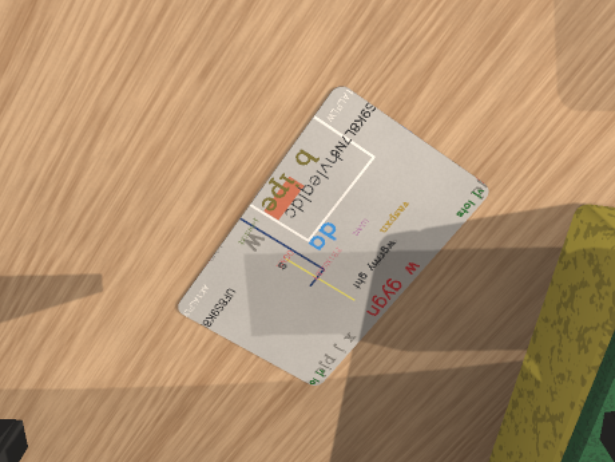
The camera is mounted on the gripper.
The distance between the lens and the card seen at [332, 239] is 7 inches.
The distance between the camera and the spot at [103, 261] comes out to 7 inches.
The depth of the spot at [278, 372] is 8 inches.
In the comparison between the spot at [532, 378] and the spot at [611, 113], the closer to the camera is the spot at [611, 113].
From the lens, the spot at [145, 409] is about 8 inches away.
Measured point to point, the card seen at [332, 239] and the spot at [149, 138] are 2 inches apart.
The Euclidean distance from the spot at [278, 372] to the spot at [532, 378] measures 3 inches.
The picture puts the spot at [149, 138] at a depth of 6 inches.
